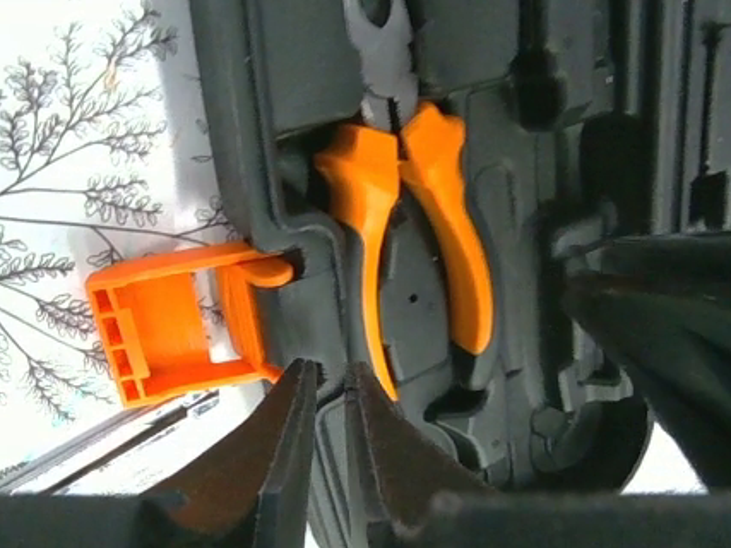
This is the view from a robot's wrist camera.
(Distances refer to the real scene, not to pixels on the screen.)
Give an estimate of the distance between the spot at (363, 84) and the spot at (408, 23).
roughly 0.8 in
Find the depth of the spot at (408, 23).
roughly 6.5 in
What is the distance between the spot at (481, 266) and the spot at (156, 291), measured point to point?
roughly 3.6 in
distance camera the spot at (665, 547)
roughly 1.3 in
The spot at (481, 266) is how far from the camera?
roughly 7.7 in
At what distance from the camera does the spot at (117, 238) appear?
roughly 6.4 in
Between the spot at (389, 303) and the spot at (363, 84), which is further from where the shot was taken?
the spot at (389, 303)
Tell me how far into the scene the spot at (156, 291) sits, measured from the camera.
roughly 6.4 in
